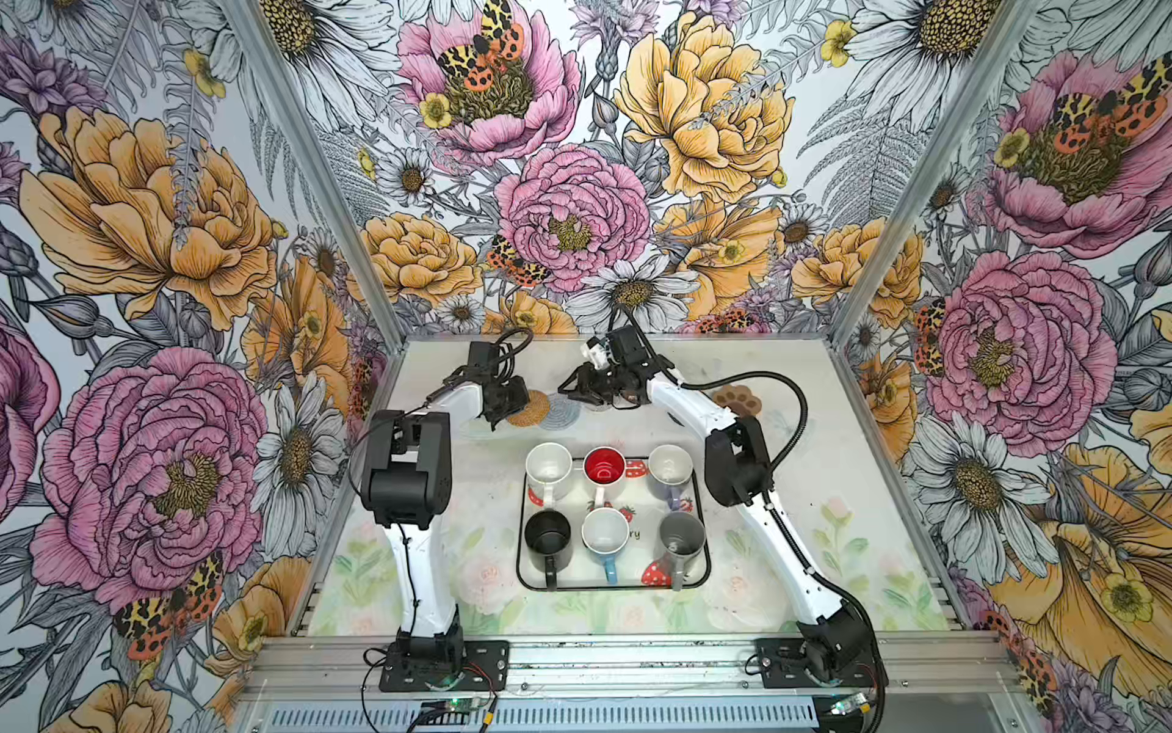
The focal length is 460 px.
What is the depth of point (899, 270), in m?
1.046
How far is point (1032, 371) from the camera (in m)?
0.727
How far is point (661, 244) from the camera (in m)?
1.078
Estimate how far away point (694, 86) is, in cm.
83.8
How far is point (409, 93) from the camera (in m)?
0.843
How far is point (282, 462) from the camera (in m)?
0.831
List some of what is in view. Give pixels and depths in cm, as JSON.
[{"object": "grey mug", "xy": [681, 537], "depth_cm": 86.0}, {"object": "strawberry print serving tray", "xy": [633, 539], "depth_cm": 89.2}, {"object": "black mug", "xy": [547, 537], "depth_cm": 87.5}, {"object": "blue handled white mug", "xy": [605, 531], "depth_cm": 85.9}, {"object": "lavender mug", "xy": [673, 464], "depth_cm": 93.4}, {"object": "red inside white mug", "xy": [604, 467], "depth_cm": 96.5}]
